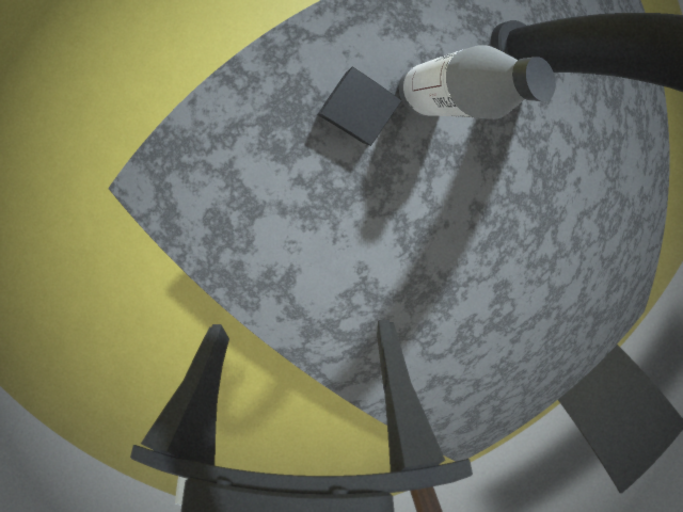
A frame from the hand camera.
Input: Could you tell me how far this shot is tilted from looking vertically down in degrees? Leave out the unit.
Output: 29
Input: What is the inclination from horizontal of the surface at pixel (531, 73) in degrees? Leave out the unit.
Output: 1
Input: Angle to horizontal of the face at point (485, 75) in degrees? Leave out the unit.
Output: 64
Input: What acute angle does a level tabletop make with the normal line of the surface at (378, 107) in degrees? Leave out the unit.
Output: 90
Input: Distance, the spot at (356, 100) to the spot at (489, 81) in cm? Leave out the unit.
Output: 13
